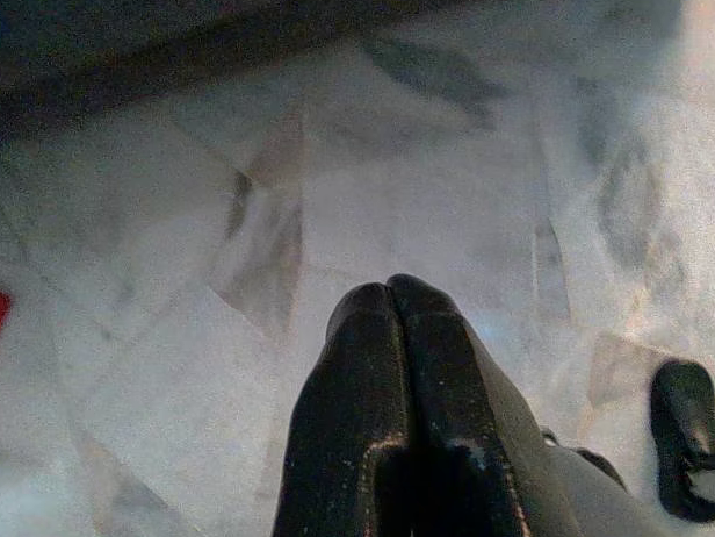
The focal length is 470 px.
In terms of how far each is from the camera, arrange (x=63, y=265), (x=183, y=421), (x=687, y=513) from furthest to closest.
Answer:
(x=63, y=265) > (x=183, y=421) > (x=687, y=513)

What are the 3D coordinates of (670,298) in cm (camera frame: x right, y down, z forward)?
(40.1, 3.8, 60.5)

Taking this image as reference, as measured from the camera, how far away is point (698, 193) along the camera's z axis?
609mm

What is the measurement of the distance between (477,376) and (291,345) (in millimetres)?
629

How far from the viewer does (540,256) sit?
627mm

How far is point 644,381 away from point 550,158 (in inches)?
12.35

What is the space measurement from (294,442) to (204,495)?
2.387ft

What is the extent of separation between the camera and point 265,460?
671mm

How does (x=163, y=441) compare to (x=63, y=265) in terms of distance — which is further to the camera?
(x=63, y=265)

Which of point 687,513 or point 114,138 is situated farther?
point 114,138

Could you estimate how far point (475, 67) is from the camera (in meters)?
0.66

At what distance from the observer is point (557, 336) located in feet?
2.03

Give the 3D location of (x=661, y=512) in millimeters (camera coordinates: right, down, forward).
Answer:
(379, 304, 589)

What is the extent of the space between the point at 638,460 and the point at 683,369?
0.425 ft

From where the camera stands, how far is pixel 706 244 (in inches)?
23.73

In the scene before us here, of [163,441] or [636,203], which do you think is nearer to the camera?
[636,203]

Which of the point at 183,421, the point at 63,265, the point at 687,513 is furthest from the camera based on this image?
the point at 63,265

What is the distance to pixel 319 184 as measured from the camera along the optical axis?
0.69m

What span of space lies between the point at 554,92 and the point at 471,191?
174 millimetres

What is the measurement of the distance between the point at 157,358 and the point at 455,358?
0.74 meters

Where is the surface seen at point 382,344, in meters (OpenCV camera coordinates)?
(0.004, 0.011, 0.069)

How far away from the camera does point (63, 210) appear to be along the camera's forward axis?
2.731 ft

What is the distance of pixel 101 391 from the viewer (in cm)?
73.4
